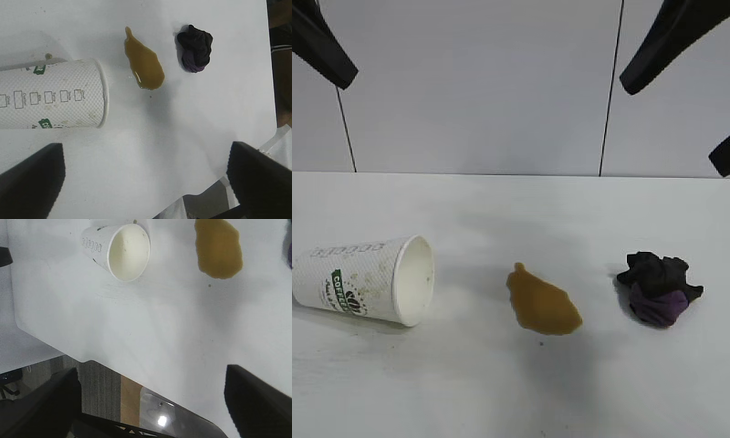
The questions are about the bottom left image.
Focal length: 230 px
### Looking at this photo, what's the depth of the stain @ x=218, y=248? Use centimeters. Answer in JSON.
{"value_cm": 31.8}

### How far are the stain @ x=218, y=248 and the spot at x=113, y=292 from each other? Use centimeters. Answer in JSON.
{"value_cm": 21.6}

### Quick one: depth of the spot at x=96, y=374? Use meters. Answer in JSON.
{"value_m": 1.805}

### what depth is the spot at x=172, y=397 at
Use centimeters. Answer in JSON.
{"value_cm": 39.6}

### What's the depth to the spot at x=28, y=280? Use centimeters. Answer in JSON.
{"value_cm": 65.2}

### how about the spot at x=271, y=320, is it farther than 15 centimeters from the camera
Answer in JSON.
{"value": true}

